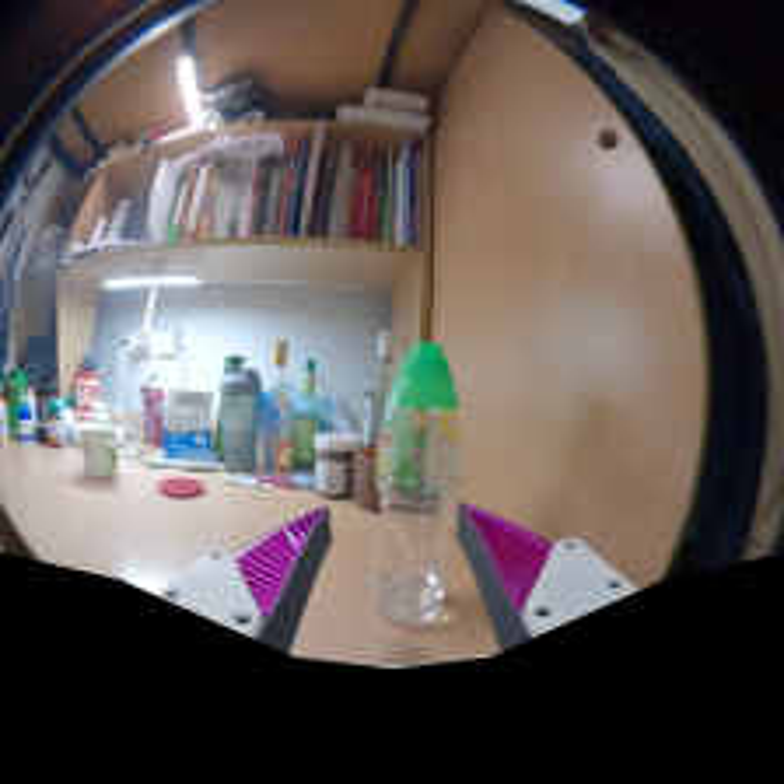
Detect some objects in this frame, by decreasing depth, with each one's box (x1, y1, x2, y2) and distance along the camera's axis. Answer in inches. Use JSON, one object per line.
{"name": "clear plastic bottle", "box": [360, 332, 392, 448], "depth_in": 23.8}
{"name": "clear plastic bottle", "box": [256, 340, 294, 476], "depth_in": 21.9}
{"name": "book", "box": [329, 144, 354, 238], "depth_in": 20.8}
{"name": "brown glass jar", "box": [315, 434, 360, 500], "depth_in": 20.0}
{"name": "brown cup", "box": [354, 448, 378, 511], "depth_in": 18.4}
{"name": "book", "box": [186, 161, 214, 238], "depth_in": 17.9}
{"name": "red round coaster", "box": [158, 480, 206, 497], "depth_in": 15.5}
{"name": "clear plastic bottle", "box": [371, 343, 458, 626], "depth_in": 8.0}

